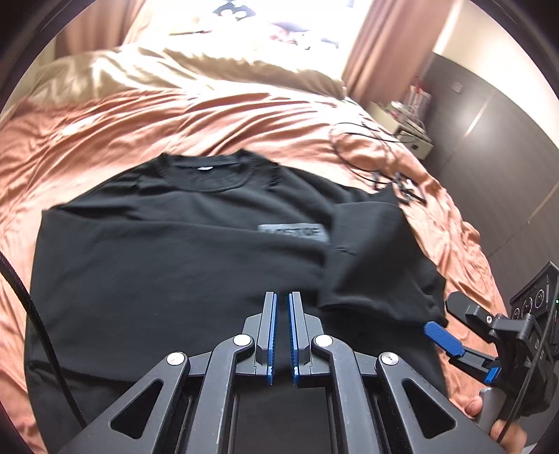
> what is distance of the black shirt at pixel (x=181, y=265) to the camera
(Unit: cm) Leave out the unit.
23.3
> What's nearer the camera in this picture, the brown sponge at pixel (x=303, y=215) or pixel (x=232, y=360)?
Brown sponge not visible.
